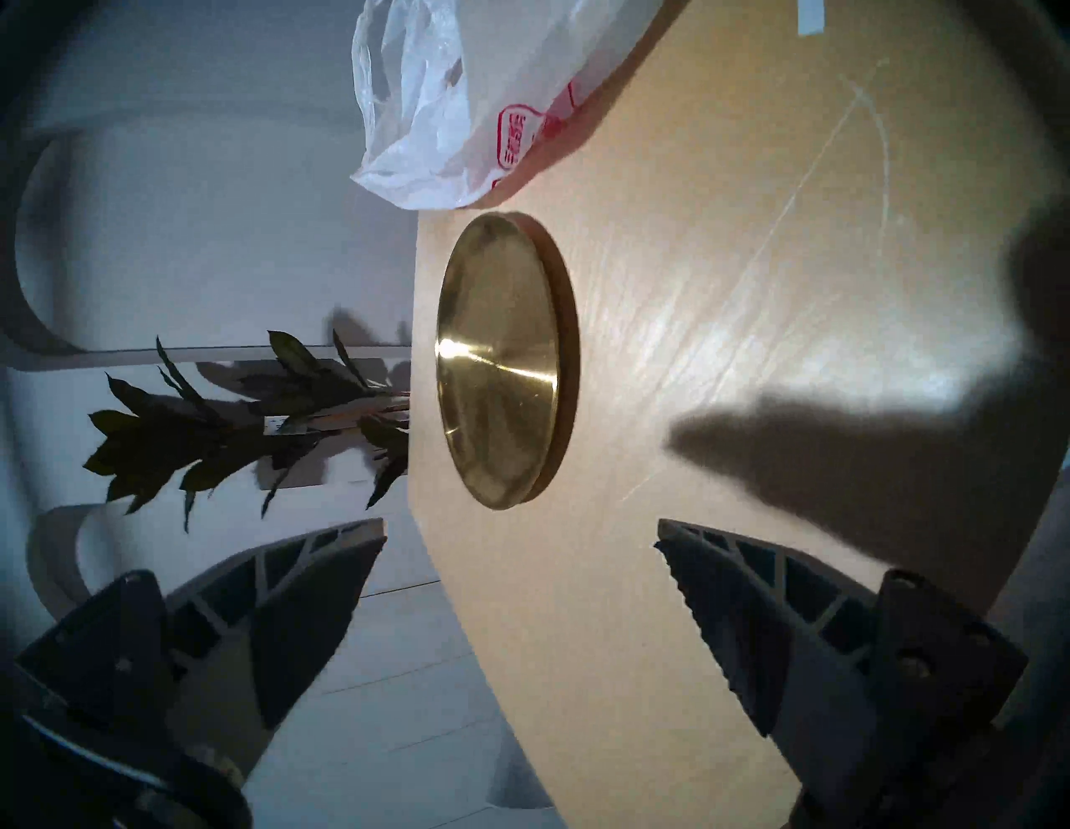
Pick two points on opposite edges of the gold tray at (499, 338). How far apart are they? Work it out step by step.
Actual span ~ 22.2 cm
Opposite edges: (494, 213), (502, 509)
Apparent span = sqrt((502 - 494)**2 + (509 - 213)**2) = 296 px
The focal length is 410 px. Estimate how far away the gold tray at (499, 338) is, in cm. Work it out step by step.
Distance = focal length * actual span / apparent span = 410 * 22.2 / 296 = 30.8 cm
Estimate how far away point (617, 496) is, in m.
0.214
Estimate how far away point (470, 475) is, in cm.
35.7
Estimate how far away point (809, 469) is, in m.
0.127
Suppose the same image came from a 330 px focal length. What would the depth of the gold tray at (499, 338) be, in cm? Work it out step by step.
Distance = focal length * actual span / apparent span = 330 * 22.2 / 296 = 24.8 cm
